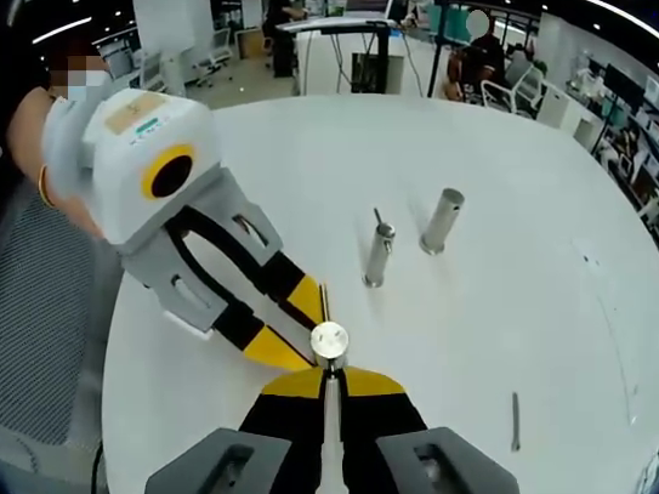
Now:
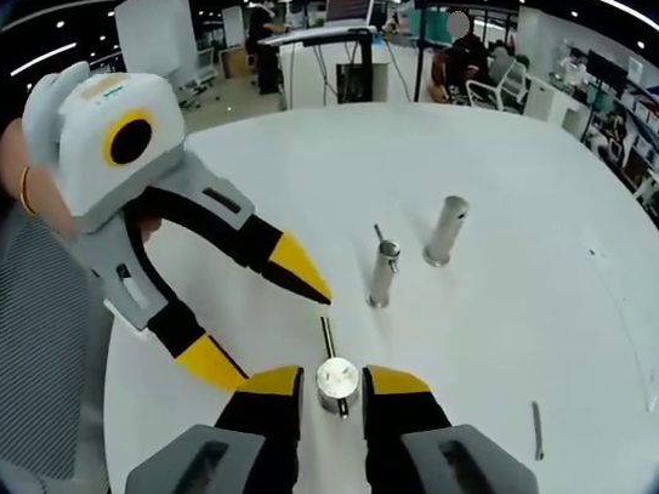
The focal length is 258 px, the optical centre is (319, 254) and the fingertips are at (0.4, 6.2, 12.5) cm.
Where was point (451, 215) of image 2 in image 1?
[447, 206]
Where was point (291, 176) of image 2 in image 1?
[300, 160]
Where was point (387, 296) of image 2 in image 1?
[382, 277]
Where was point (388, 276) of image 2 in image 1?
[384, 257]
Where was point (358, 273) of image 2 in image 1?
[357, 253]
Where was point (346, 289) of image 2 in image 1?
[344, 267]
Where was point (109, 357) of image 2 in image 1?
[113, 325]
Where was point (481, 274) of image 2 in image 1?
[473, 266]
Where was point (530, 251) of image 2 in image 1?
[524, 250]
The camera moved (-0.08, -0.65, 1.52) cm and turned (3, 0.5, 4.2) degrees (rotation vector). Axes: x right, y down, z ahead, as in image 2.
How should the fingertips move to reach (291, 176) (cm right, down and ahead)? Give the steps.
Match in image 1: (300, 160)
Lens distortion: small
Corrected for the turn = (300, 160) rotated by (-3, -0.5, -4.2) degrees = (292, 177)
Shift in x = 292 - 291 = 1 px, too small to triangulate
Depth by eye ≈ 31.6 cm
Right of the camera ≈ -3.5 cm
Down from the camera ≈ -9.9 cm
From the fingertips = (right, down, depth) - fingertips = (-3.5, -9.9, 31.6) - (0.4, 6.2, 12.5) = (-3.9, -16.1, 19.1) cm
Is that point where the fingertips would close? no
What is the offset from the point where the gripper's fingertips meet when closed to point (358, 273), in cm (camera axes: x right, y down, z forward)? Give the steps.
Match in image 1: (357, 253)
Lens distortion: small
Corrected for the turn = (357, 253) rotated by (-3, -0.5, -4.2) degrees = (355, 264)
Shift in y = 264 - 273 = -9 px, too small to triangulate
Depth by eye ≈ 21.7 cm
Right of the camera = (x - centre x) × depth / focal length = (358 - 319) × 21.7 / 258 = 3.3 cm
Down from the camera = (y - centre y) × depth / focal length = (273 - 254) × 21.7 / 258 = 1.6 cm
From the fingertips = (right, down, depth) - fingertips = (3.3, 1.6, 21.7) - (0.4, 6.2, 12.5) = (2.9, -4.6, 9.2) cm
Is that point where the fingertips would close? no
